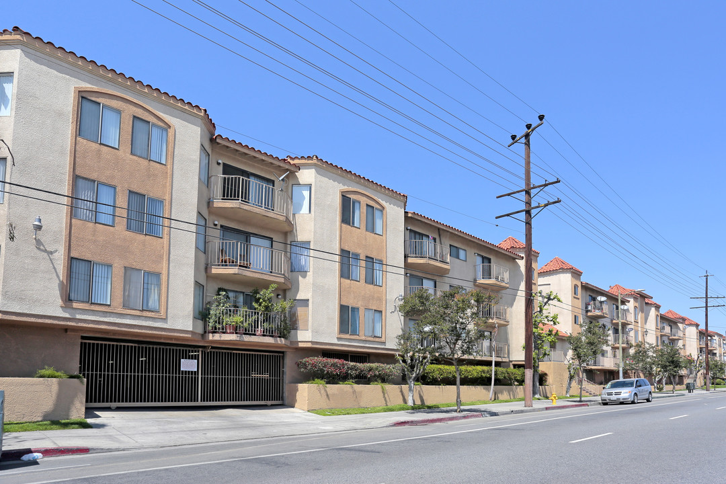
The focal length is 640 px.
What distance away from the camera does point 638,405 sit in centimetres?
3453

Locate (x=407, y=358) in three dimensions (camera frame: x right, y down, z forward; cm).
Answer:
(198, 517, 2844)

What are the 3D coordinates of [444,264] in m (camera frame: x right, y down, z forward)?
(4.66, 1.29, 36.59)

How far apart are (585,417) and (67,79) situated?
21.5 meters

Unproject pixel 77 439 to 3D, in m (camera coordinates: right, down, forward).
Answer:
(-7.03, 4.88, 15.80)

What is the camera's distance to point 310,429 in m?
20.5

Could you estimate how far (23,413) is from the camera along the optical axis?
58.1 feet

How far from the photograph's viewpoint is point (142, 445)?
1585 cm

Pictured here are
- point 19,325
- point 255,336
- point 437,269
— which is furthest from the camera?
point 437,269

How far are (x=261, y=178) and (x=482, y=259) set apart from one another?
19.7 meters

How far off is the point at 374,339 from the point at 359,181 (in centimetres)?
766

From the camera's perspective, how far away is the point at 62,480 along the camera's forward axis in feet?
33.1

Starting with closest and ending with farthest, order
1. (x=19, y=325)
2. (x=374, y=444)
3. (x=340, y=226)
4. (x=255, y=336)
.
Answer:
(x=374, y=444) < (x=19, y=325) < (x=255, y=336) < (x=340, y=226)

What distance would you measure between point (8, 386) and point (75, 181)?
631 cm

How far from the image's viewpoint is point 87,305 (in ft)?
64.6

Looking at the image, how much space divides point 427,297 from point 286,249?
22.2 feet

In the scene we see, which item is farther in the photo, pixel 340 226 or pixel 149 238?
pixel 340 226

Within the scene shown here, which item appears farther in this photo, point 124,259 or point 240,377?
point 240,377

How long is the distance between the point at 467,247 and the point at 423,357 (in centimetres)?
1363

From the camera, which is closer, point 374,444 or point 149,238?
point 374,444

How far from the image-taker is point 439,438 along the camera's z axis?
16.4 meters

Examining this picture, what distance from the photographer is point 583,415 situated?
26047 mm

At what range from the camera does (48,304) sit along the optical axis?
1875cm
